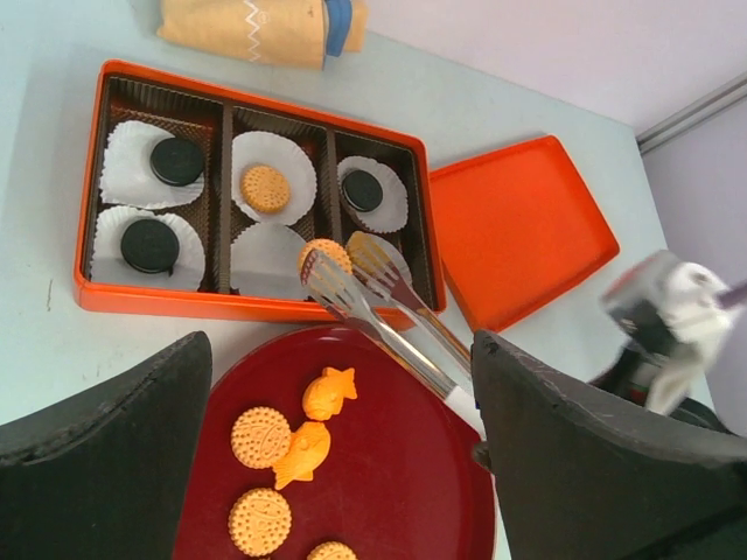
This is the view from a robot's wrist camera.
- From the camera's perspective, should a hand pushing the tan cookie located at x=262, y=431 sideways away from the gripper start on its left or right side?
- right
- Relative to the gripper in the camera image, which side does the tan cookie located at x=262, y=431 occupy, left or right?
- left
- If the photo were rotated a quarter turn counterclockwise, would the orange box located at x=203, y=111 end up nearer the top or bottom?
- bottom
